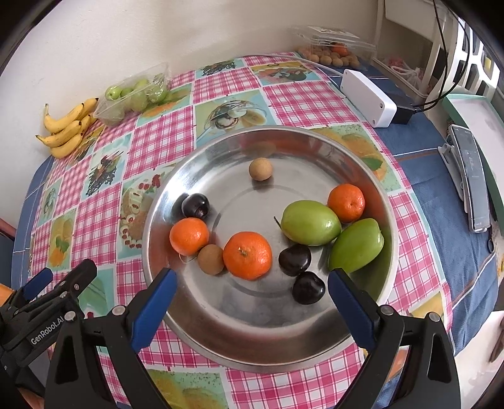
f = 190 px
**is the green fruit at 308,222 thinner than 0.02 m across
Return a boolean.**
False

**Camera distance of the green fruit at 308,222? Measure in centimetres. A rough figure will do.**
That's 15 cm.

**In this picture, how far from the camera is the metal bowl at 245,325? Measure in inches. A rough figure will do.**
6 in, roughly.

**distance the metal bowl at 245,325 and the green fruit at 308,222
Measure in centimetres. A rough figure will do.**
Roughly 10 cm in a straight line.

